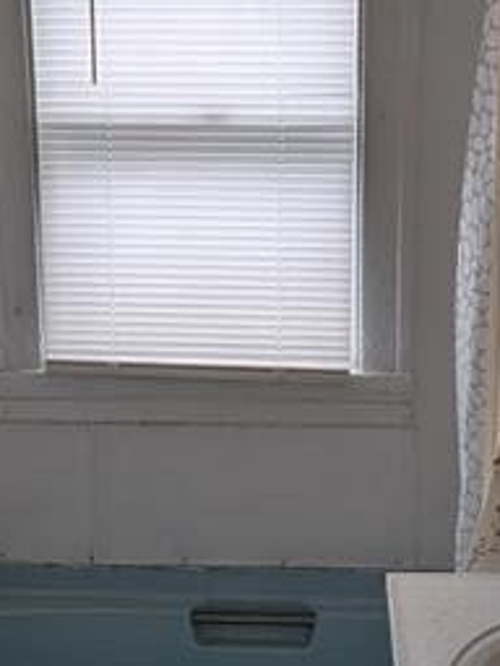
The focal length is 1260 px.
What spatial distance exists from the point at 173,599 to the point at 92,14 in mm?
1289

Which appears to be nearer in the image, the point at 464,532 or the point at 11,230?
the point at 464,532

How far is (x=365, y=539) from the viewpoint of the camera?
112 inches

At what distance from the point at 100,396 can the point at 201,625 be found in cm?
55

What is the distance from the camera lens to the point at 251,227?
8.86 feet

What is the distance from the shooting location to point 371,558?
2.85m

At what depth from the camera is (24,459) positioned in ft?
9.38

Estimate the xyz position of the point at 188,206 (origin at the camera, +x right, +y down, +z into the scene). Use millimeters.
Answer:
(-132, -272, 2703)

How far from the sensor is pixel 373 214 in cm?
266

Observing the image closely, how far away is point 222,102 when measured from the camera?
2642 millimetres

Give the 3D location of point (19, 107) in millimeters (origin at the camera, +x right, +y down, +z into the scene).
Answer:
(-494, -483, 2684)

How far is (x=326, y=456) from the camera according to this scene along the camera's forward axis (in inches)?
110

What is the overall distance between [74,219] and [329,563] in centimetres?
96

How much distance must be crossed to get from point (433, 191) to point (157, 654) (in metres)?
1.17

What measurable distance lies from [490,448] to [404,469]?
0.76m

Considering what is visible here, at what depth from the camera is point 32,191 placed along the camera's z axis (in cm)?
272

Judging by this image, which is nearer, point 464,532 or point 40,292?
point 464,532

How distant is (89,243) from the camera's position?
275cm

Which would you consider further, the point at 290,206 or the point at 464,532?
the point at 290,206

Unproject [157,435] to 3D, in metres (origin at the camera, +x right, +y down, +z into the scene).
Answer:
(-0.21, 0.23, 2.82)

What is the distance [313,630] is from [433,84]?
1.20 metres
